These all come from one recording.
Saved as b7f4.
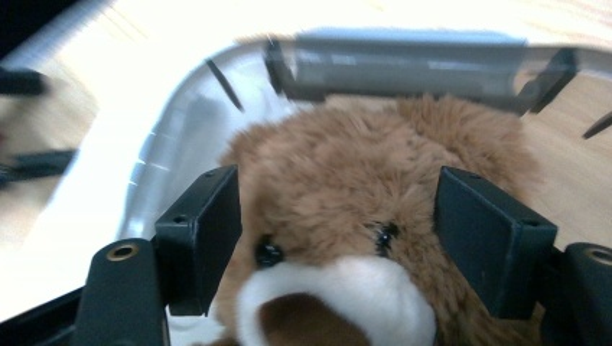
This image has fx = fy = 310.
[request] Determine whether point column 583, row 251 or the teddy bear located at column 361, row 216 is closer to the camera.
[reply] That would be point column 583, row 251.
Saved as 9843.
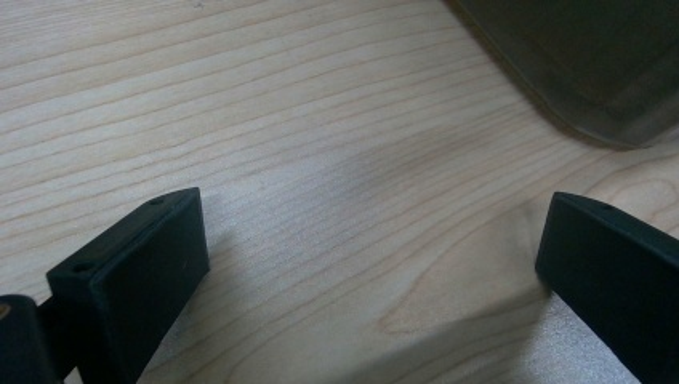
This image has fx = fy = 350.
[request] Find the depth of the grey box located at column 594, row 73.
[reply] Estimated at 10.6 cm.
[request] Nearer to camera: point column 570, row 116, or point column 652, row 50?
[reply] Looks like point column 652, row 50.
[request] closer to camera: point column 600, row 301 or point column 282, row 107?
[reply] Point column 600, row 301 is nearer.
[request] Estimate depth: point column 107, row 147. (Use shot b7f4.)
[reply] 26.4 cm or so.
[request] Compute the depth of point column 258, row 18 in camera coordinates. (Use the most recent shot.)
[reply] Point column 258, row 18 sits about 13.9 cm away.
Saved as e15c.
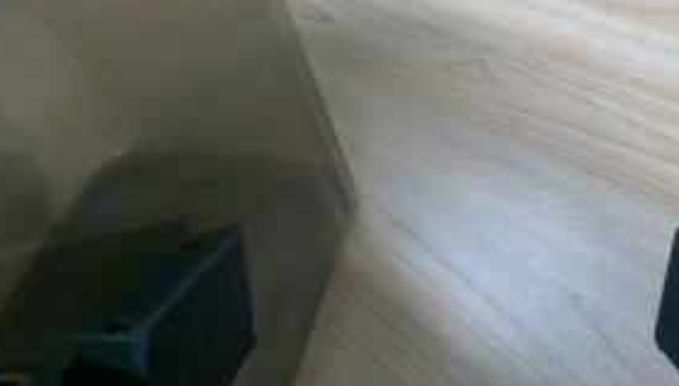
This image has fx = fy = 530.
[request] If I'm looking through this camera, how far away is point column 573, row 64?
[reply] It's 18.0 cm away.
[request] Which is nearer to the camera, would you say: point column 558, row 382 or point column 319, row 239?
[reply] Going with point column 558, row 382.
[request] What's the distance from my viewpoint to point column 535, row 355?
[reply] About 13.0 cm from the camera.
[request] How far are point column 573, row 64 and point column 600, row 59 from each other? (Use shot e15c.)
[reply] ~0.9 cm
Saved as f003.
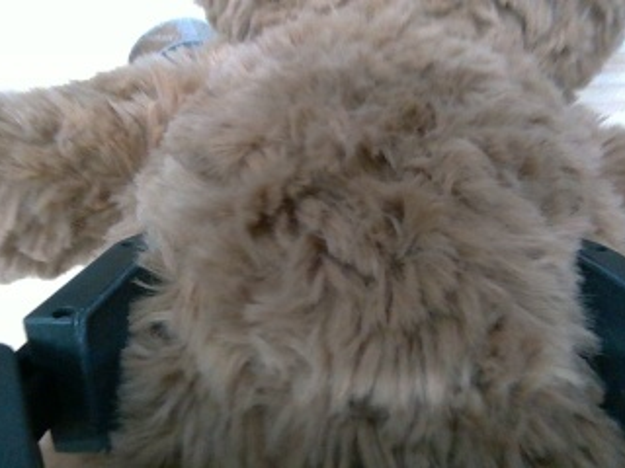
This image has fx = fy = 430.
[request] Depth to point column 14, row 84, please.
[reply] Roughly 23.5 cm from the viewpoint.
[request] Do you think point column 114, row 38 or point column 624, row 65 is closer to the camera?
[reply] Point column 624, row 65 is nearer the lens.
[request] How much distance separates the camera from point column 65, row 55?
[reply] Looks like 23.9 cm.
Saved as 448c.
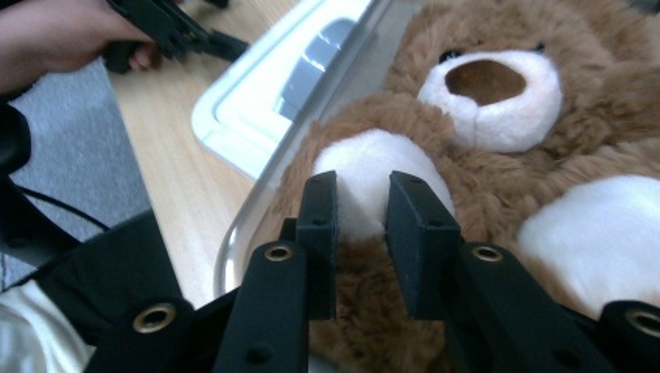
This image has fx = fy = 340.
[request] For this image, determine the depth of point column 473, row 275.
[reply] Somewhere near 6.5 cm.
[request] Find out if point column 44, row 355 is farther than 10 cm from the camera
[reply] yep
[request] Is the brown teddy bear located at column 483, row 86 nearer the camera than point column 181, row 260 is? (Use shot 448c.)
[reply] yep
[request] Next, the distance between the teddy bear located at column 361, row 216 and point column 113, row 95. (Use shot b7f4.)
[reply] Looks like 28.4 cm.
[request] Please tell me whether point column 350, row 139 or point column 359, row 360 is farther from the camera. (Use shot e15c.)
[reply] Point column 350, row 139, I'd say.
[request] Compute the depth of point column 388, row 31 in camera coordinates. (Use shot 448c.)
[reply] It's 19.4 cm away.
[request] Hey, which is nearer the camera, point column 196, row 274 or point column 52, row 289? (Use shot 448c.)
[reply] Point column 196, row 274, it seems.
